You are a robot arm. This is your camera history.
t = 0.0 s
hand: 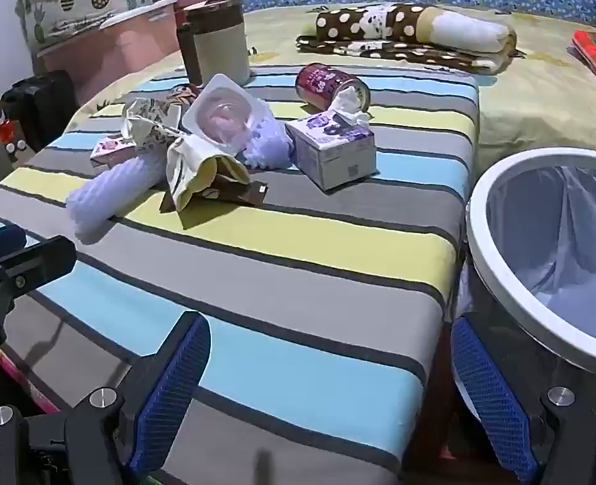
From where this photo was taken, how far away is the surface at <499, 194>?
11.3 inches
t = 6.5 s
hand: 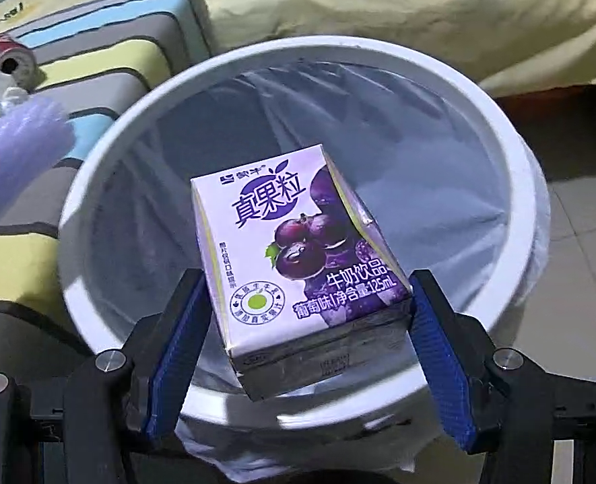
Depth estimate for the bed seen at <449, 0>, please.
17.9 inches
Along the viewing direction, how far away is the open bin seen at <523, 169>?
6.7 inches
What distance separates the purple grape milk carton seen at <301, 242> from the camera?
4.7 inches
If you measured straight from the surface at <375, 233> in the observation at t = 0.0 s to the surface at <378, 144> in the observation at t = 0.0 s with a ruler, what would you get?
5.0 inches
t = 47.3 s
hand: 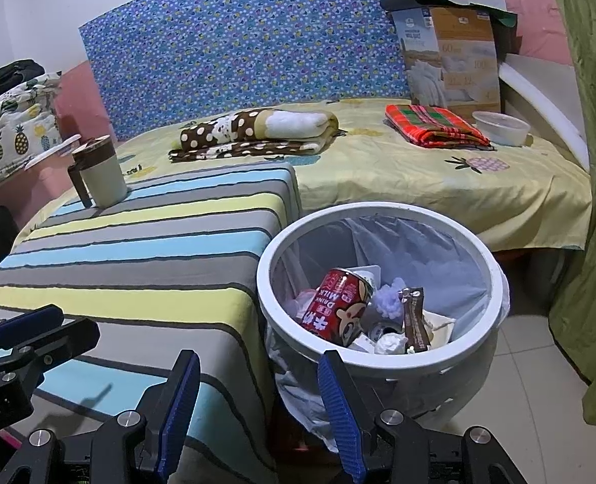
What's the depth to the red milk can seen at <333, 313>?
10.9 inches
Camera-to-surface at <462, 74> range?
38.1 inches
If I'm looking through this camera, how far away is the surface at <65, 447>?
2.1 inches
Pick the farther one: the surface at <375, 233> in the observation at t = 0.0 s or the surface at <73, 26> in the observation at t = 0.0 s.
the surface at <73, 26> in the observation at t = 0.0 s
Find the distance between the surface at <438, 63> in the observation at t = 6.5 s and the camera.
8.8 inches
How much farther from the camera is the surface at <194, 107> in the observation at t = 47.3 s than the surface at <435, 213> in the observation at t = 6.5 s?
49.2 inches
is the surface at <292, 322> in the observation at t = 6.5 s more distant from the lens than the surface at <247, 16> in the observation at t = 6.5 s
no
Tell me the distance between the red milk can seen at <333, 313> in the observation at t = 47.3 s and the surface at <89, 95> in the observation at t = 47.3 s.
74.6 inches
